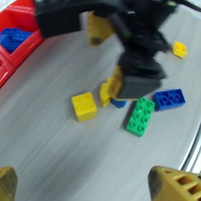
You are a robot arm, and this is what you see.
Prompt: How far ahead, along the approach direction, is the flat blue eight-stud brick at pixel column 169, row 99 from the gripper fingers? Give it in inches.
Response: 6.7 in or so.

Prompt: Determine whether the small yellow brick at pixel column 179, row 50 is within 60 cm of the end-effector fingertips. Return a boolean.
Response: True

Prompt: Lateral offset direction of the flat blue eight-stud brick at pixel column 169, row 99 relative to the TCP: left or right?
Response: I'm going with right.

